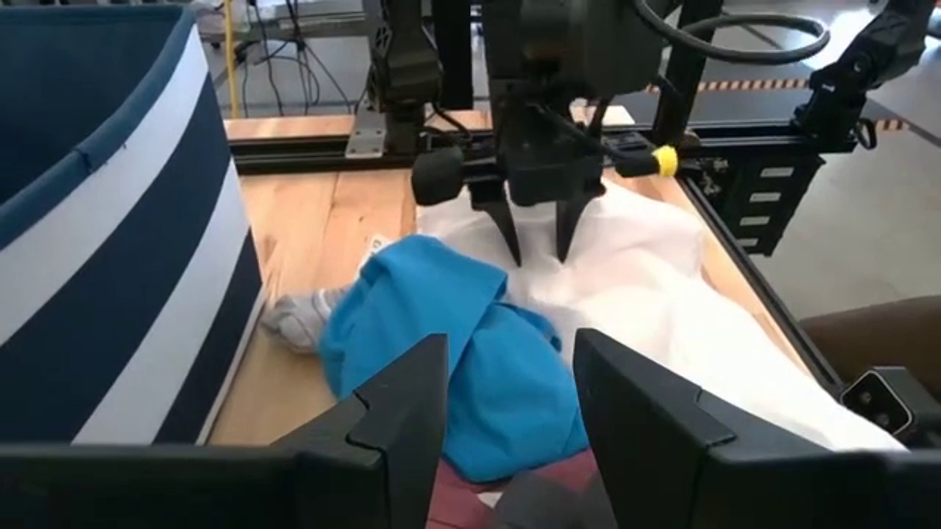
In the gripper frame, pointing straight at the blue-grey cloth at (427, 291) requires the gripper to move down.
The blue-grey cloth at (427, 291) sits 25 cm from the gripper's fingertips.
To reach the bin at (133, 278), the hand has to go left.
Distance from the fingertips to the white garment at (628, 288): 35 cm.
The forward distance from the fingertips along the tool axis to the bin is 11 cm.
